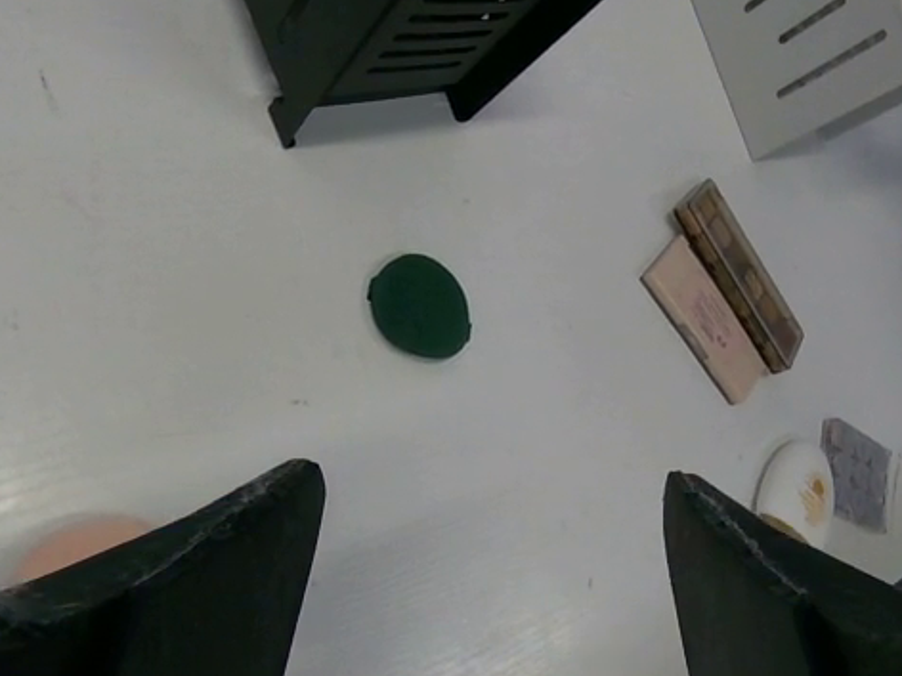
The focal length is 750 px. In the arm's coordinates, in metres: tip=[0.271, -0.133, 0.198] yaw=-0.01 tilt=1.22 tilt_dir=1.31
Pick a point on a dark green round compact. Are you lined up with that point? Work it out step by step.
Dark green round compact: pixel (417, 300)
Spot straight below the gripper: (237, 540)
Error right in the picture ≈ 0.070 m
Error up in the picture ≈ 0.117 m
Picture right, in the arm's axes = (cos(yaw), sin(yaw)) = (cos(-0.01), sin(-0.01)) = (1.000, -0.010)
Picture up, in the arm's axes = (-sin(yaw), cos(yaw)) = (0.010, 1.000)
Move = error right × picture right + error up × picture up = 0.070 × (1.000, -0.010) + 0.117 × (0.010, 1.000) = (0.071, 0.116) m
Goal = tip + move = (0.271, -0.133) + (0.071, 0.116) = (0.342, -0.017) m
Length of the move = √(0.071² + 0.116²) = 0.136 m
Lined up (within 0.02 m)? 0.136 ≥ 0.02, so no
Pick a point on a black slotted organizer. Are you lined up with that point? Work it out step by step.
Black slotted organizer: pixel (362, 18)
Spot straight below the gripper: (237, 540)
Error right in the picture ≈ -0.002 m
Error up in the picture ≈ 0.176 m
Picture right, in the arm's axes = (cos(yaw), sin(yaw)) = (cos(-0.01), sin(-0.01)) = (1.000, -0.010)
Picture up, in the arm's axes = (-sin(yaw), cos(yaw)) = (0.010, 1.000)
Move = error right × picture right + error up × picture up = -0.002 × (1.000, -0.010) + 0.176 × (0.010, 1.000) = (0.000, 0.176) m
Goal = tip + move = (0.271, -0.133) + (0.000, 0.176) = (0.271, 0.043) m
Length of the move = √(0.000² + 0.176²) = 0.176 m
Lined up (within 0.02 m)? 0.176 ≥ 0.02, so no
